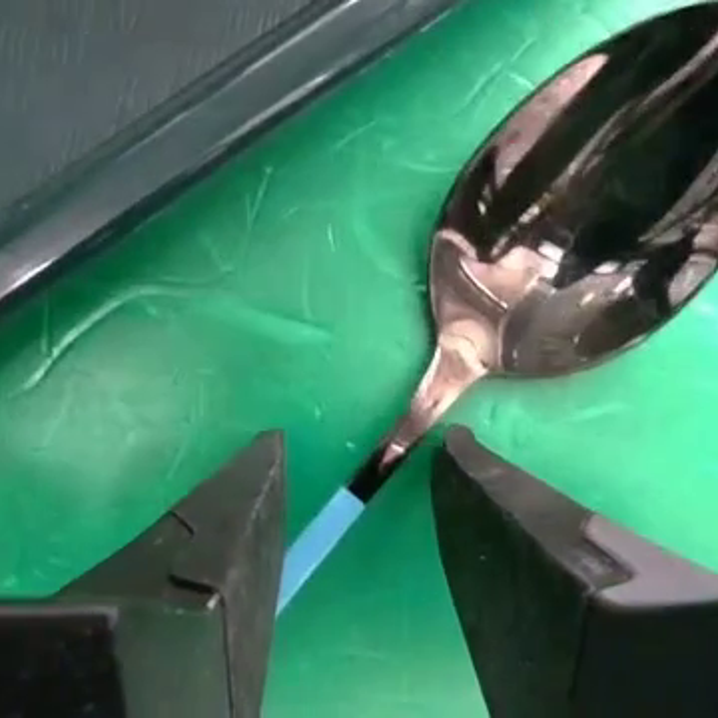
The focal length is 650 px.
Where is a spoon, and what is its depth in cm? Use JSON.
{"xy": [605, 190], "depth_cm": 10.4}
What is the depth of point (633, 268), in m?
0.105
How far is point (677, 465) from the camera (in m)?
0.112
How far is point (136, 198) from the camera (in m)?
0.105
